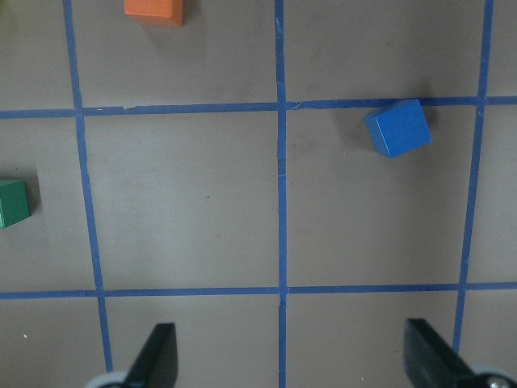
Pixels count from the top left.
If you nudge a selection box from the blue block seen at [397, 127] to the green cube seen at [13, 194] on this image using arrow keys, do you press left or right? left
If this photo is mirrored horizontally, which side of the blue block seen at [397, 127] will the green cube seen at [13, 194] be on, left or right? right
